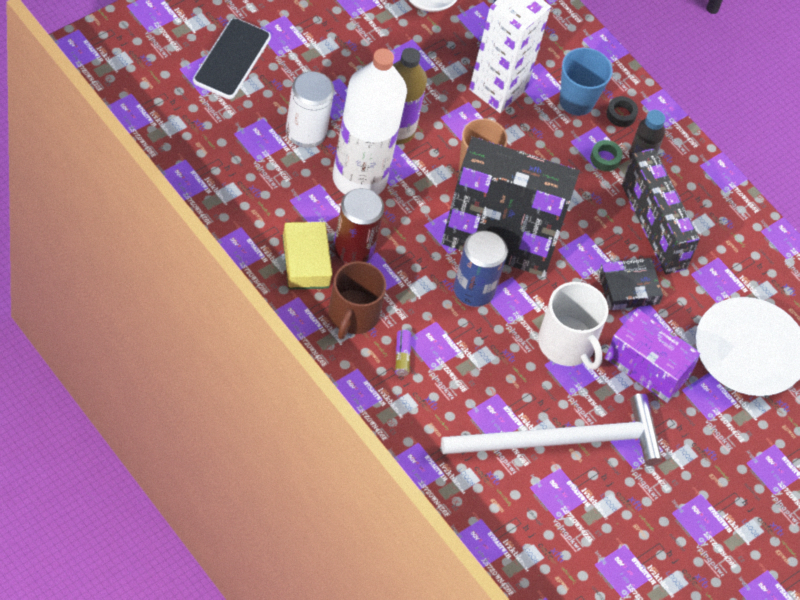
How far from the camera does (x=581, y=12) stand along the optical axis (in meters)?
4.084

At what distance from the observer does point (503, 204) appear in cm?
366.4

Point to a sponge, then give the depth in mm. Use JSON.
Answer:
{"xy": [307, 255], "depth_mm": 3705}

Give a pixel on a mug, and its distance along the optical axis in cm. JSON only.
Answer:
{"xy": [356, 298], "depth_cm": 371.8}

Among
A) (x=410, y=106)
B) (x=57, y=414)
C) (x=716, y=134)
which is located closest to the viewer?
(x=410, y=106)

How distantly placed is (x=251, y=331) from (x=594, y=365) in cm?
52.1

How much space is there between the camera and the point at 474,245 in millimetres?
3655

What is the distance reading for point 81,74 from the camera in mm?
3881

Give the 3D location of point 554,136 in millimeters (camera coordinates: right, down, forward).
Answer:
(252, -267, 3937)

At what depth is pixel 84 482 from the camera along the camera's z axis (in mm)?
4423

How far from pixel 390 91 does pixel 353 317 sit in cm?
34.5

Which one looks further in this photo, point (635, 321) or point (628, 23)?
point (628, 23)

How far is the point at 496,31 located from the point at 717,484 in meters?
0.795

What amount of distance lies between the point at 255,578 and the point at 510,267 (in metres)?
0.763

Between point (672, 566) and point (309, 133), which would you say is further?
point (309, 133)

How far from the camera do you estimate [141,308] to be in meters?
3.961

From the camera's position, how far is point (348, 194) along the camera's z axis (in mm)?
3675

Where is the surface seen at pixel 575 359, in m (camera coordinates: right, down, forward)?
(0.269, 0.091, 3.693)

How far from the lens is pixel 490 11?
12.440 ft
